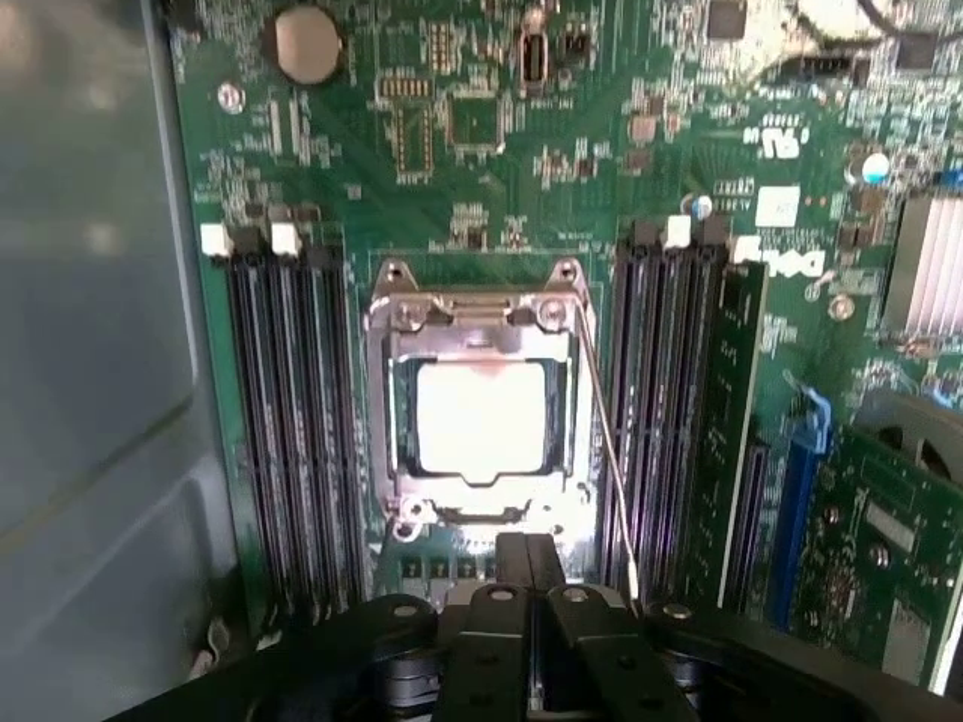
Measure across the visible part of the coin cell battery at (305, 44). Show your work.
True span ≈ 2.0 cm
Endpoints: (274, 60), (337, 28)
Span in pixels = √((337 - 274)² + (60 - 28)²) = 71 px
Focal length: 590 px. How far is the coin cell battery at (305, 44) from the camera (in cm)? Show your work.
Distance = focal length × true span / span in pixels = 590 × 2.0 / 71 = 16.6 cm
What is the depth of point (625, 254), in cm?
18.4
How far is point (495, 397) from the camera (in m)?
0.197
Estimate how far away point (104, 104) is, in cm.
14.6
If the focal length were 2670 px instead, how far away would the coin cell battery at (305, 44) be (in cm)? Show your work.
Distance = focal length × true span / span in pixels = 2670 × 2.0 / 71 = 75.2 cm
